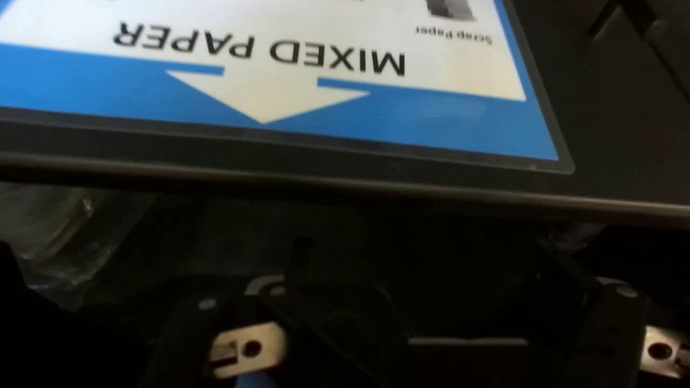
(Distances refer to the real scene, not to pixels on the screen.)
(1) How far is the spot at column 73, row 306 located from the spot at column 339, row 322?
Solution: 13.4 inches.
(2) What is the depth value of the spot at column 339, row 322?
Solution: 3.7 inches.
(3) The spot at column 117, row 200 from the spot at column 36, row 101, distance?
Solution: 6.1 inches.
